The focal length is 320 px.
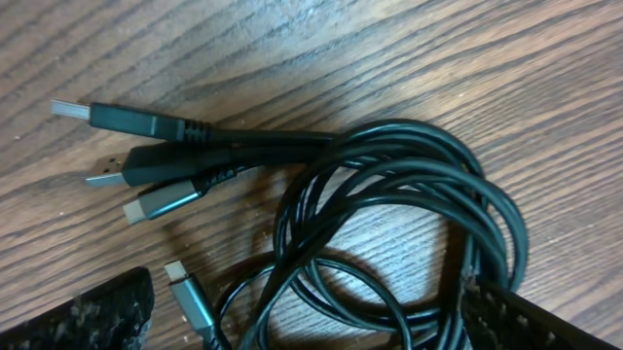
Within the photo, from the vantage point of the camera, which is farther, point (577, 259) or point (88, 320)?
point (577, 259)

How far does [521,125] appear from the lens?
13.2 centimetres

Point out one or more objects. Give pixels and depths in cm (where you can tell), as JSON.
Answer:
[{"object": "cables", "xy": [409, 185]}, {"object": "USB plug", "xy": [116, 119], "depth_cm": 11.0}]

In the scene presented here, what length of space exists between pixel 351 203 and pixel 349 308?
0.056m

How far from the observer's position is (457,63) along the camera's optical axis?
12.3cm

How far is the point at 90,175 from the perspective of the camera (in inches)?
4.81

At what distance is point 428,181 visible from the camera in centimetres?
12.0

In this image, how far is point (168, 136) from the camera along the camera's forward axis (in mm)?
112

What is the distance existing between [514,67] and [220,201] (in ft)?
0.427

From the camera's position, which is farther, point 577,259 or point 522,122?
point 577,259

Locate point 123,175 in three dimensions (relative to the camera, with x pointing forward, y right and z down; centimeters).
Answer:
(11.3, -6.8, 0.0)

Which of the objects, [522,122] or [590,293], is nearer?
[522,122]

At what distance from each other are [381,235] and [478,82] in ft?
0.245

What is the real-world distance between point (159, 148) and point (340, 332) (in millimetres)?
116

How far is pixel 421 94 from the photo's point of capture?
0.410 ft

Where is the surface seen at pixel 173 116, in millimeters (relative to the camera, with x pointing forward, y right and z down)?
(119, -52, -22)

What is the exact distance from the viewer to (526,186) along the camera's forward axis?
140 mm

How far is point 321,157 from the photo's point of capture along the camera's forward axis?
0.119 metres
